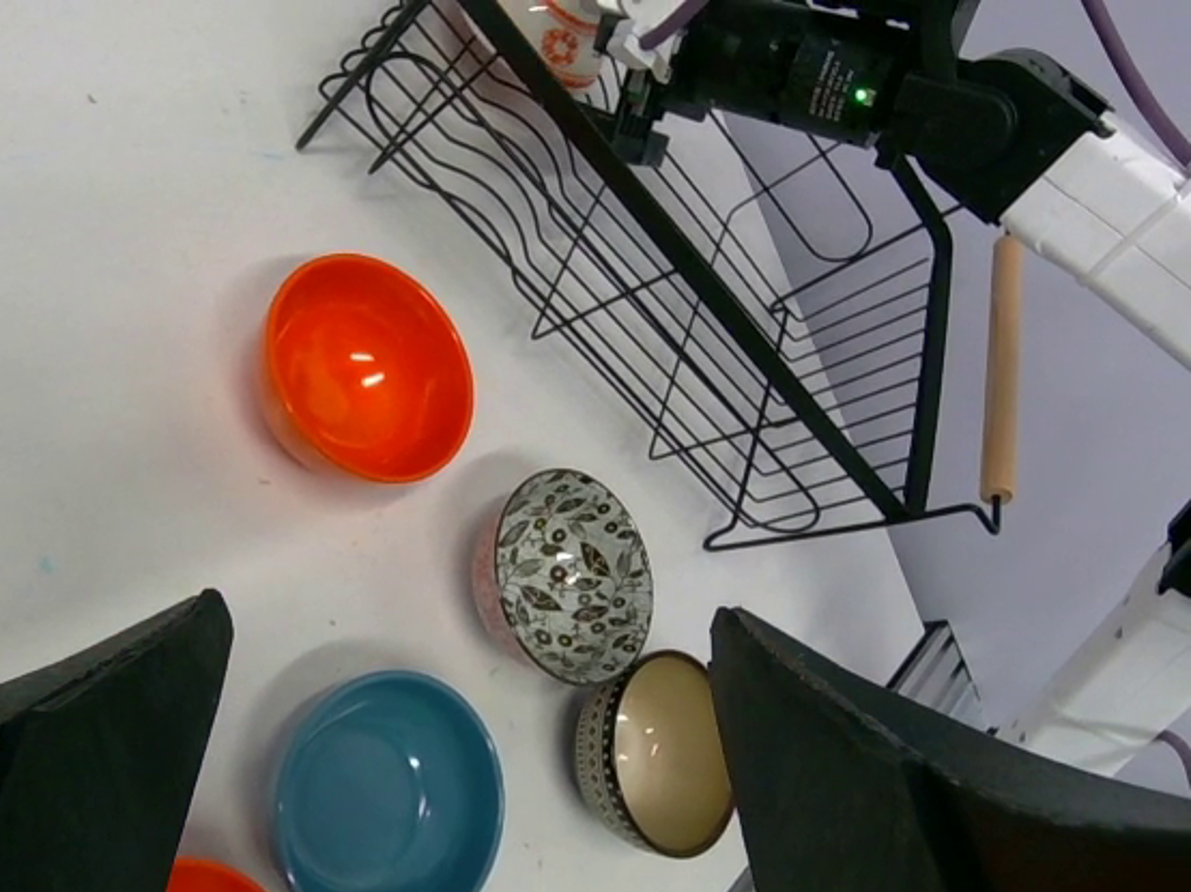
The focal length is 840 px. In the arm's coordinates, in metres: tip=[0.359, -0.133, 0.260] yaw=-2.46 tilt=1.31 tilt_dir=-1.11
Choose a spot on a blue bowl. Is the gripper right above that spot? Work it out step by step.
Blue bowl: pixel (385, 828)
Spot straight below the gripper: (90, 730)
Error right in the image ≈ 0.137 m
Error up in the image ≈ -0.035 m
Image right, in the arm's axes = (cos(yaw), sin(yaw)) = (cos(-2.46), sin(-2.46)) = (-0.777, -0.630)
Image up, in the arm's axes = (-sin(yaw), cos(yaw)) = (0.630, -0.777)
Move = error right × image right + error up × image up = 0.137 × (-0.777, -0.630) + (-0.035) × (0.630, -0.777) = (-0.128, -0.059) m
New position = tip + move = (0.359, -0.133) + (-0.128, -0.059) = (0.231, -0.192) m
Length of the move = √((-0.128)² + (-0.059)²) = 0.141 m
Lined up (within 0.02 m)? 0.141 ≥ 0.02, so no
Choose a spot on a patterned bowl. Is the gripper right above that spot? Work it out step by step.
Patterned bowl: pixel (648, 746)
Spot straight below the gripper: (90, 730)
Error right in the image ≈ 0.316 m
Error up in the image ≈ 0.014 m
Image right, in the arm's axes = (cos(yaw), sin(yaw)) = (cos(-2.46), sin(-2.46)) = (-0.777, -0.630)
Image up, in the arm's axes = (-sin(yaw), cos(yaw)) = (0.630, -0.777)
Move = error right × image right + error up × image up = 0.316 × (-0.777, -0.630) + 0.014 × (0.630, -0.777) = (-0.237, -0.210) m
New position = tip + move = (0.359, -0.133) + (-0.237, -0.210) = (0.122, -0.343) m
Length of the move = √((-0.237)² + (-0.210)²) = 0.317 m
Lined up (within 0.02 m)? 0.317 ≥ 0.02, so no
